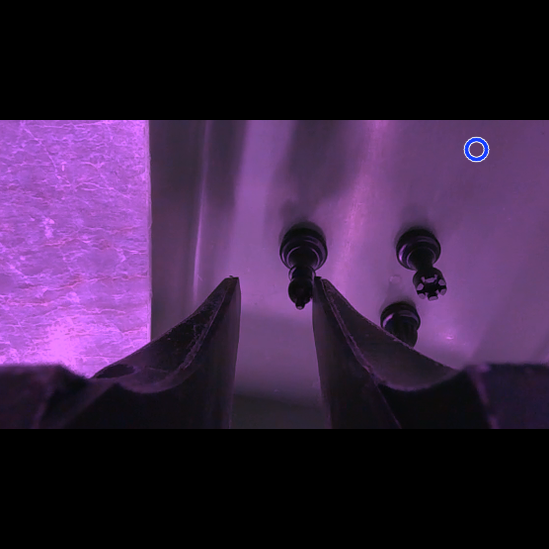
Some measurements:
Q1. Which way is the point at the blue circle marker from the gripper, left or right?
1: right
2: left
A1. 1

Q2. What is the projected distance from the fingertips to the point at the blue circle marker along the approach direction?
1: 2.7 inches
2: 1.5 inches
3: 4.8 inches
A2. 2

